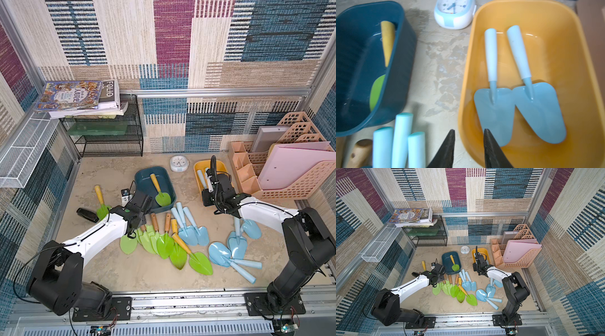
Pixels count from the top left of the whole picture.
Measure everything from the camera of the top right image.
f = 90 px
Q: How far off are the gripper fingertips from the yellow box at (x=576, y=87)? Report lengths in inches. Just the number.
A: 6.5
